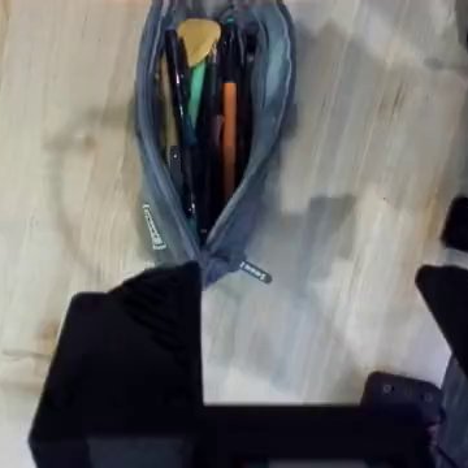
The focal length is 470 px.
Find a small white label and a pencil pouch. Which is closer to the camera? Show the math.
Small white label: pixel (159, 245), depth ~ 37.9 cm
Pencil pouch: pixel (216, 251), depth ~ 33.7 cm
Compare the depths: 33.7 < 37.9
Closer: pencil pouch
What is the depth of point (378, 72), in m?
0.408
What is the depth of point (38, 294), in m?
0.421
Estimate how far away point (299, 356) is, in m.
0.437
